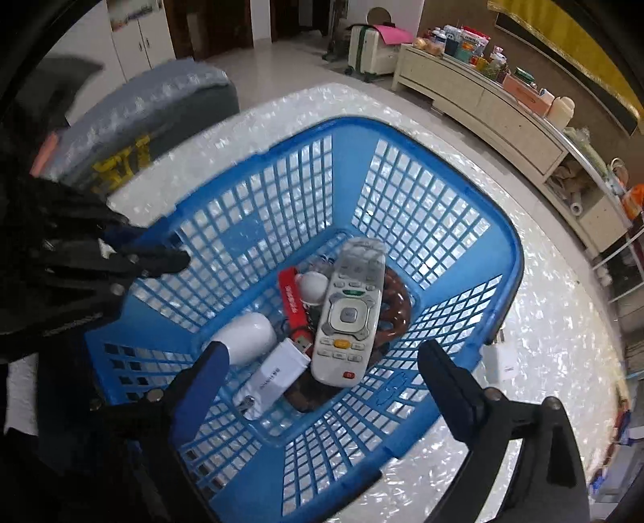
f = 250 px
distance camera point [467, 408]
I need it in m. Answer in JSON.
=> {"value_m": 0.061}
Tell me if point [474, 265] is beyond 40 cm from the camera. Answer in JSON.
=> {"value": false}
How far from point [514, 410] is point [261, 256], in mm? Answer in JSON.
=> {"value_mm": 238}
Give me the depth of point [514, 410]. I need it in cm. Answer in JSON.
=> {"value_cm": 5.2}
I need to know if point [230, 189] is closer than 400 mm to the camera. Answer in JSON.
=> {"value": true}
